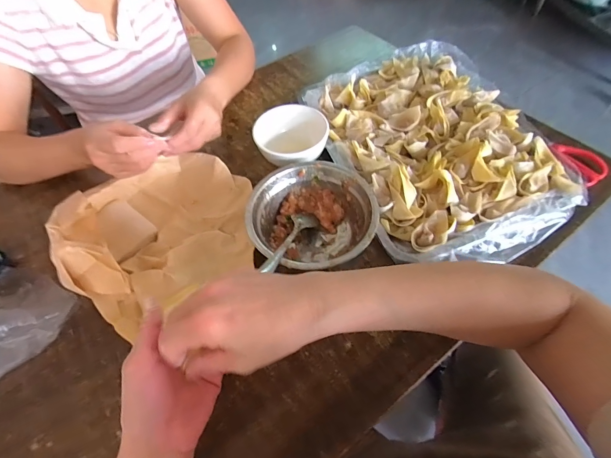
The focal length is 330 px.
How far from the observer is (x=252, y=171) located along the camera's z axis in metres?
0.515

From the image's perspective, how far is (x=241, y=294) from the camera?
24.0cm

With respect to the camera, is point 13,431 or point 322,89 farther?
point 322,89

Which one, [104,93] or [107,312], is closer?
[107,312]

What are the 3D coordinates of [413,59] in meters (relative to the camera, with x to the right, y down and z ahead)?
(0.195, -0.308, 0.591)

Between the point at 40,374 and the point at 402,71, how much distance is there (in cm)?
67.6

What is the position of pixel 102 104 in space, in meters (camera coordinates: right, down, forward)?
(-0.406, -0.251, 0.662)

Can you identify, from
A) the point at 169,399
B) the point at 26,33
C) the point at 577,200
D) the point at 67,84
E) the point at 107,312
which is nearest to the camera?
the point at 169,399

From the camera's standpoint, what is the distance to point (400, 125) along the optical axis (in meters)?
0.513

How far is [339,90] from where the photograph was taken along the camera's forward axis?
0.574m

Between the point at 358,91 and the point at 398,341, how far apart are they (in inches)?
16.18

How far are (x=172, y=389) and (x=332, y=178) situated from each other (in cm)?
29.7

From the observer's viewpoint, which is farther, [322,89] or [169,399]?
[322,89]

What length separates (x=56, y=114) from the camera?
932 mm

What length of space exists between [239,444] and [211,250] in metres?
0.211

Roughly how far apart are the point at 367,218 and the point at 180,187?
0.275 meters

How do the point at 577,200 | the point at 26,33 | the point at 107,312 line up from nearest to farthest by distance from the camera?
the point at 107,312
the point at 577,200
the point at 26,33

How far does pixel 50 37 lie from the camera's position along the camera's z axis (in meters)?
0.533

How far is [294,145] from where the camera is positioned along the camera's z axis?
0.514 meters

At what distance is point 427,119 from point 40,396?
632 mm

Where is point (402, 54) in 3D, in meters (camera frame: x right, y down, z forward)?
(0.180, -0.325, 0.605)

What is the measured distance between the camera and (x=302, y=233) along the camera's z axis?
1.448ft

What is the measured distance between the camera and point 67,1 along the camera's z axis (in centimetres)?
53.1
